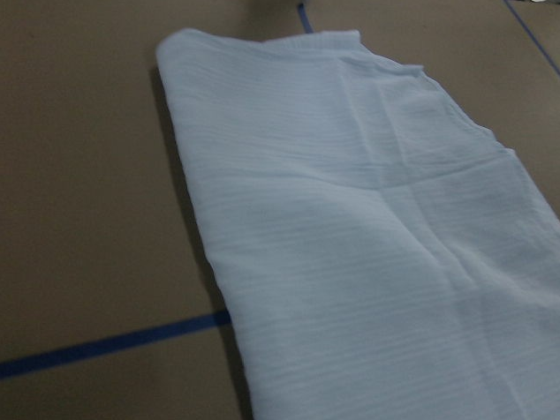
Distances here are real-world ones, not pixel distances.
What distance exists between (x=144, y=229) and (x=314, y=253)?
0.411ft

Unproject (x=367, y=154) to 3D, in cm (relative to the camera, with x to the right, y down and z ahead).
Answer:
(8.4, -5.2, 39.1)

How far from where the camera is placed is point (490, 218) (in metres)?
0.389

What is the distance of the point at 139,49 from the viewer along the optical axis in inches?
15.26

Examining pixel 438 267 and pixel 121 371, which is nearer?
pixel 121 371

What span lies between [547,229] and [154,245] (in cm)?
36.5

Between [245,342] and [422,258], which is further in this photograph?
[422,258]

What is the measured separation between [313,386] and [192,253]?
4.79 inches

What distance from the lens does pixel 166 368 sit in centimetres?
25.4

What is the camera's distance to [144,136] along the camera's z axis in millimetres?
339

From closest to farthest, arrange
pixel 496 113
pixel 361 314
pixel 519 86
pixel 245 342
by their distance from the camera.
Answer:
pixel 245 342, pixel 361 314, pixel 496 113, pixel 519 86

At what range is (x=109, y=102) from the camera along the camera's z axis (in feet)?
1.140

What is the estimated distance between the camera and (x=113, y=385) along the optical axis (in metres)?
0.243

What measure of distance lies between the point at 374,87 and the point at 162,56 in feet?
0.733

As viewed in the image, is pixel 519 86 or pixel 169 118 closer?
pixel 169 118

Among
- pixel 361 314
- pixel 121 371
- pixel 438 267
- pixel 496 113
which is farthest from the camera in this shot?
pixel 496 113

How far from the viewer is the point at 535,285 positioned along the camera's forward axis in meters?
0.355

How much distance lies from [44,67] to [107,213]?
15.5cm

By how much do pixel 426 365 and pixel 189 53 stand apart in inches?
12.97

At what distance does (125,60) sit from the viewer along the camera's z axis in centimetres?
37.7

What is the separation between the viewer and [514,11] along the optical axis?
0.628 metres

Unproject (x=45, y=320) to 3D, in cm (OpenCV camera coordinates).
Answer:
(-14.3, 6.8, 25.1)

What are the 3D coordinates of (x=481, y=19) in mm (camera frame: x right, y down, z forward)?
(290, -274, 590)
